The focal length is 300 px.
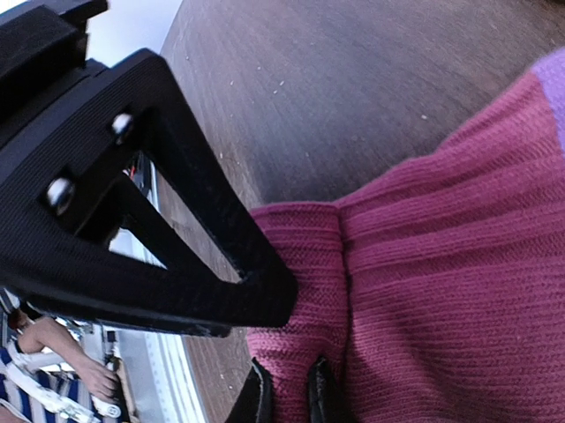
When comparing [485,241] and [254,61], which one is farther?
[254,61]

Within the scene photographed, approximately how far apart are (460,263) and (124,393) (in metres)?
0.700

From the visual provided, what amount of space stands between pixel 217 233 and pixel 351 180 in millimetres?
48

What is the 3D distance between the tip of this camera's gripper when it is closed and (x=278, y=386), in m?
0.022

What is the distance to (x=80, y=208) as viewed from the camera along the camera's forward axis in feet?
0.178

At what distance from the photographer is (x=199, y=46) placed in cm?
24.3

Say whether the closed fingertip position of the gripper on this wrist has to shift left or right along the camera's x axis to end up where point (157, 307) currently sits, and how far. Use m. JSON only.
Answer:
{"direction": "left", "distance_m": 0.029}

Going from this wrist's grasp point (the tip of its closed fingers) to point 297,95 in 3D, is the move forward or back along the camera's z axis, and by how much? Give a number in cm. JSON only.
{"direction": "forward", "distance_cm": 3.2}

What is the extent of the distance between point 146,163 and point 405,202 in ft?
1.097

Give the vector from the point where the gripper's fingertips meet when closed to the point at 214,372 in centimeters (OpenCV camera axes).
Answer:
(-4.9, 5.2, 8.0)

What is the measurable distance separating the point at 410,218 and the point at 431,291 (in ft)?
0.065

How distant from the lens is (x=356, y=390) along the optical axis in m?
0.080

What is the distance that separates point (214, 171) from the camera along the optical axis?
0.245ft

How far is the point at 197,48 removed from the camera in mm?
248

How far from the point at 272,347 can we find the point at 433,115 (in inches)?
3.20

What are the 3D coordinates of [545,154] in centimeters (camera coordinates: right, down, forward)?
(5.6, -1.2, 4.7)

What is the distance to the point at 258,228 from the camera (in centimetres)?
8.0

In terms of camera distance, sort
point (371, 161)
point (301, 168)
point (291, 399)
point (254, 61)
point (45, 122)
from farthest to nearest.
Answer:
point (254, 61), point (301, 168), point (371, 161), point (291, 399), point (45, 122)

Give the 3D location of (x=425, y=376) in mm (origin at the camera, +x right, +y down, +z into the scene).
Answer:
(37, 45, 66)

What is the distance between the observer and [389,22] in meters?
0.087

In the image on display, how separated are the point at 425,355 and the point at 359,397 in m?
0.028

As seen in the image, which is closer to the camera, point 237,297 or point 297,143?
point 237,297

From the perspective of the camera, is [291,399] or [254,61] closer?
[291,399]

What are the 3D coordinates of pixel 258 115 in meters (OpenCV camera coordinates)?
(-0.015, -0.048, 0.149)

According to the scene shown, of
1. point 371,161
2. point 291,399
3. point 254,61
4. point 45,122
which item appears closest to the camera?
point 45,122

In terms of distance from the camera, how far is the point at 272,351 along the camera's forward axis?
80mm

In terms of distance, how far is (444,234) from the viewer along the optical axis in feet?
0.221
